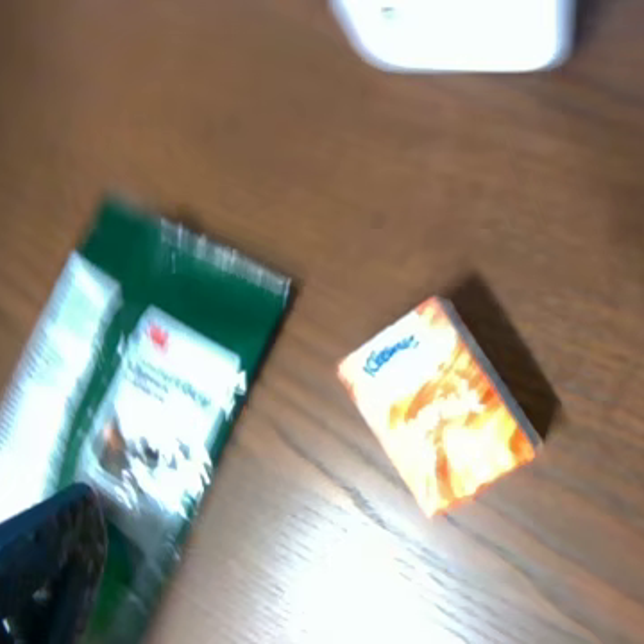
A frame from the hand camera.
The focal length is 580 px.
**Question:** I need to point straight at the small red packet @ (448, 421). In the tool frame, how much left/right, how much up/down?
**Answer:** Right: 2.4 centimetres, down: 5.9 centimetres.

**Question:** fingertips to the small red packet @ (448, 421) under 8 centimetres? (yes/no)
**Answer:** No.

